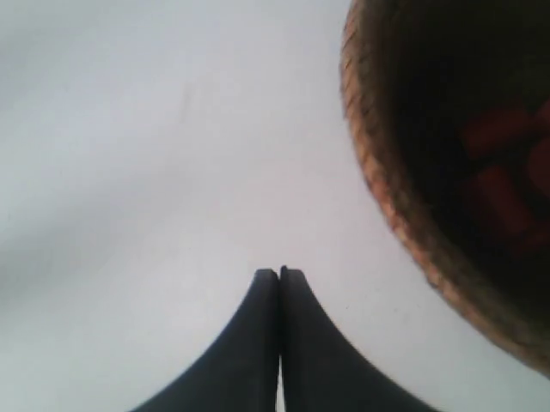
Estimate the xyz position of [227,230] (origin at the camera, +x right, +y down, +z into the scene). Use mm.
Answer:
(-44, 41, 400)

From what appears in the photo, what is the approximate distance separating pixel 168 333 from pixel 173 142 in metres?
0.184

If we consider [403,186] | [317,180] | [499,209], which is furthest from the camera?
[317,180]

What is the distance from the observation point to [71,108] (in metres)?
0.461

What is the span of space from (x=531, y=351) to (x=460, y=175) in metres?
0.235

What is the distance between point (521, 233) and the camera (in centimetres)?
31.9

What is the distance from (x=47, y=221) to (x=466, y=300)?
40.9 cm

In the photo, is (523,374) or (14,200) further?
(14,200)

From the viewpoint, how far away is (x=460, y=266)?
158 millimetres

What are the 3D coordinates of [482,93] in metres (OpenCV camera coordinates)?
(0.186, -0.083, 0.380)

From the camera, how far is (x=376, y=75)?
17.5cm

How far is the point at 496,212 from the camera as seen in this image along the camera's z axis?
31.9 centimetres

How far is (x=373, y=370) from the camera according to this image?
0.228 ft

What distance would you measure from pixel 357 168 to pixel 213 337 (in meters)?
0.201

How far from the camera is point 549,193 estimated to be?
311 mm

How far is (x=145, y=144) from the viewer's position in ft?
1.430

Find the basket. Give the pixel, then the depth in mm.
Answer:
(379, 172), 163 mm

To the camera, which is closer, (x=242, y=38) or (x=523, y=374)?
(x=523, y=374)
